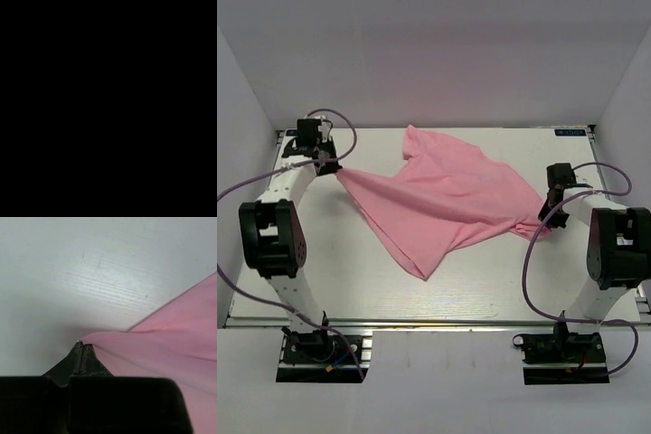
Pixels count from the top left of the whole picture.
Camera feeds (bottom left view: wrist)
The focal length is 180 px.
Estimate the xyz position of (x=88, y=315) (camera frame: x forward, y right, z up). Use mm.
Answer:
(254, -29, 15)

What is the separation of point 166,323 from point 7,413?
0.818ft

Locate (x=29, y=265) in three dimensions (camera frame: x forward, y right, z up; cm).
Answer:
(23.4, -10.9, 8.2)

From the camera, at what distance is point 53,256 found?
23.8cm

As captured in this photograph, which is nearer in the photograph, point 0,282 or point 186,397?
point 0,282

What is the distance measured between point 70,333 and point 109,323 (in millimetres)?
58

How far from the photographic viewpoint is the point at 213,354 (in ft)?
0.861

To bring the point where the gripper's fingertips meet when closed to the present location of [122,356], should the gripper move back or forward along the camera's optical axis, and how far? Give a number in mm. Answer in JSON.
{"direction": "forward", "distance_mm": 101}

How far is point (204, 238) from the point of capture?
10.30 inches

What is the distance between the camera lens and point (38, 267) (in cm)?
23.6

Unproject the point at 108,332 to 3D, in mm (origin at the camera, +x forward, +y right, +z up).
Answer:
(250, -1, -10)

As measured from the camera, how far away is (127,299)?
0.850ft

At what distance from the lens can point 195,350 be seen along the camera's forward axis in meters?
0.260

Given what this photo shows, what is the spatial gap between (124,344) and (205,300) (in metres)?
0.128

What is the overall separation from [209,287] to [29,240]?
0.257 meters

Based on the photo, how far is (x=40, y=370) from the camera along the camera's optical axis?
256 mm

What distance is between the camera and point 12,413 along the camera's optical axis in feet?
0.095

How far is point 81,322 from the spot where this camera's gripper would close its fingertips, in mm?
110

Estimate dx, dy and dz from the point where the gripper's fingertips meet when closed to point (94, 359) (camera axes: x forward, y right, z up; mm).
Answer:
(-44, 12, -2)

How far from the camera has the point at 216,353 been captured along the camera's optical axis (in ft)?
0.859

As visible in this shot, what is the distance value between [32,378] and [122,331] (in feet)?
0.767

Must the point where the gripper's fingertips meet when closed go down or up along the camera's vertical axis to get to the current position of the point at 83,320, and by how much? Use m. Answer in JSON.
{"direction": "up", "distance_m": 0.025}

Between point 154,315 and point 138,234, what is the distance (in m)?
0.113

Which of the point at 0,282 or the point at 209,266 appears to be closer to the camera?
the point at 0,282
